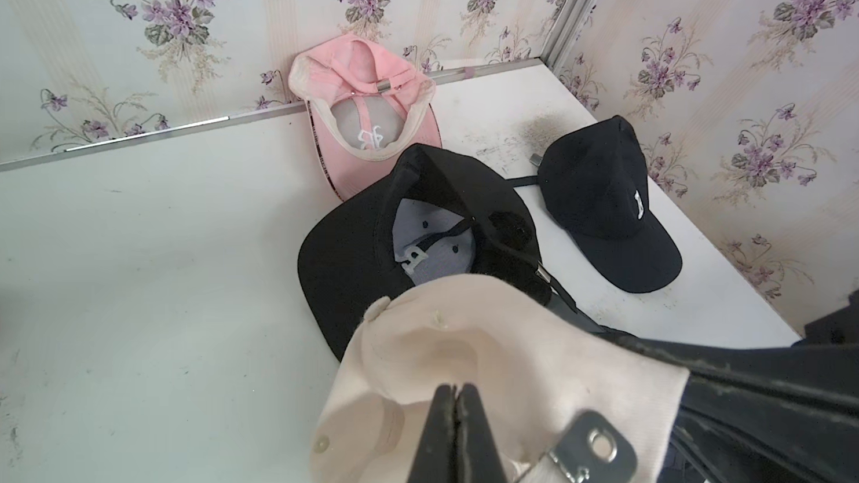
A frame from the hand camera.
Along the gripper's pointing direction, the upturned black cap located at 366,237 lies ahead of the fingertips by 27.6 cm.
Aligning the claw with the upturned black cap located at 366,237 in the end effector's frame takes 9.5 cm left and 14.2 cm down.
